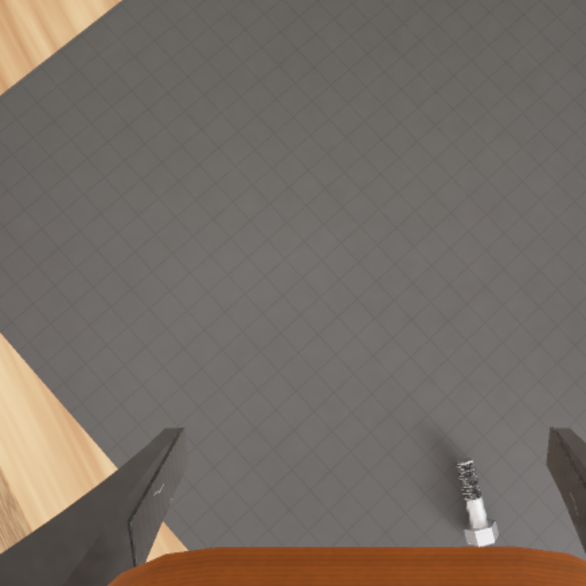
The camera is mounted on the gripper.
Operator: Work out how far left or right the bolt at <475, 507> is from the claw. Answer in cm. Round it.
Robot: Roughly 5 centimeters to the right for the bolt at <475, 507>.
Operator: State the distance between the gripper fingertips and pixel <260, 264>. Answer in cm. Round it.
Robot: Approximately 15 centimeters.
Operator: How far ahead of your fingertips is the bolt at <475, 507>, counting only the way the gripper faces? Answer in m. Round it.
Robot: About 0.10 meters along the axis.
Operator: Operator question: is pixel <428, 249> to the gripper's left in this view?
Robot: No.
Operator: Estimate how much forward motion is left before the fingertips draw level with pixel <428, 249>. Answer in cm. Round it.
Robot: Looks like 15 centimeters.
